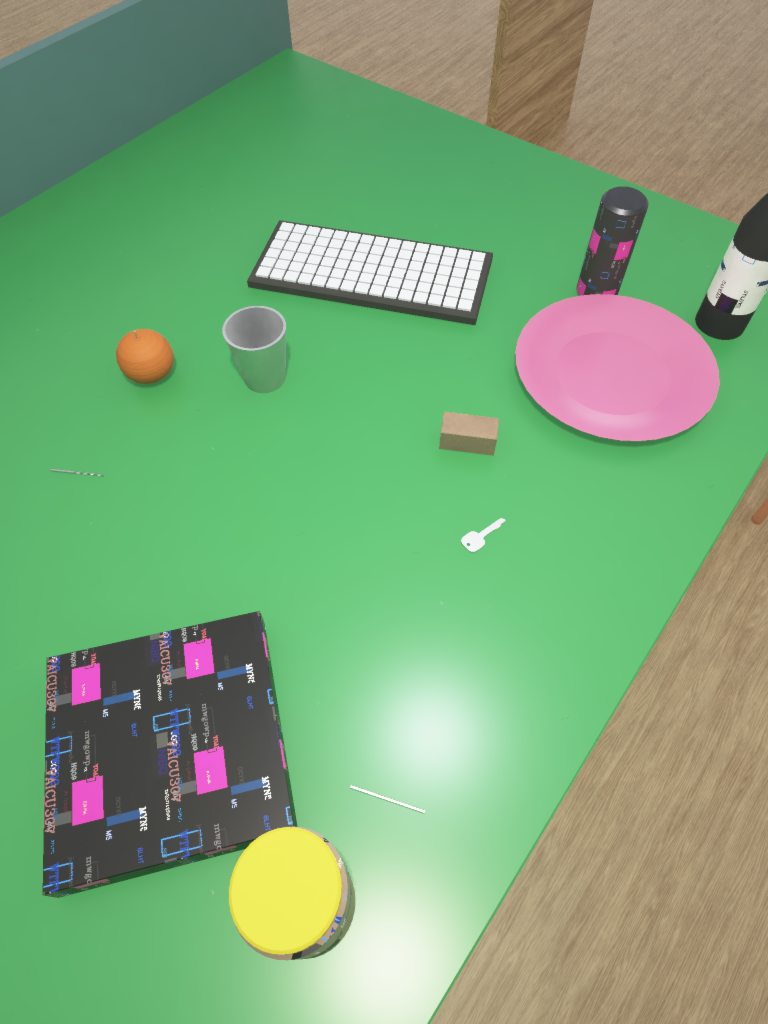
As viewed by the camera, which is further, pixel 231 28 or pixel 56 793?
pixel 231 28

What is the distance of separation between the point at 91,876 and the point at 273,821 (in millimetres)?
138

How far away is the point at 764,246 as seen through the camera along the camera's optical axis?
0.748 meters

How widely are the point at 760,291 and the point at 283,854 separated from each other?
0.770m

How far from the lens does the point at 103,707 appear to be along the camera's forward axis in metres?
0.590

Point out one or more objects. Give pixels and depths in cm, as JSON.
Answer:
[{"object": "keyboard", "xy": [373, 271], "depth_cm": 90.6}, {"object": "key", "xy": [478, 538], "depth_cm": 70.7}]

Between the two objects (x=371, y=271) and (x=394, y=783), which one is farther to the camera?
(x=371, y=271)

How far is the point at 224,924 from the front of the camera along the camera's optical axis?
53.1 centimetres

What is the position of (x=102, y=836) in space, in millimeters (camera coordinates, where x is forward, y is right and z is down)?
(537, -216, 249)

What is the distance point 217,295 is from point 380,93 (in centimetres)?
54.0

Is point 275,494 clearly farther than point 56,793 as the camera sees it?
Yes

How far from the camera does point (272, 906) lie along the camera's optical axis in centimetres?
41.3

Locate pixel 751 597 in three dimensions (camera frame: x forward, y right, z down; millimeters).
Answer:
(1650, 868, 202)

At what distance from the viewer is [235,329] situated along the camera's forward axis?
0.786 meters

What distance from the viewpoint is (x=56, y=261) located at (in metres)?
0.947

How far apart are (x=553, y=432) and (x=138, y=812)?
0.555 meters

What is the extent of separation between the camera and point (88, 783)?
1.829 ft

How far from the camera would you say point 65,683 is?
1.974 ft
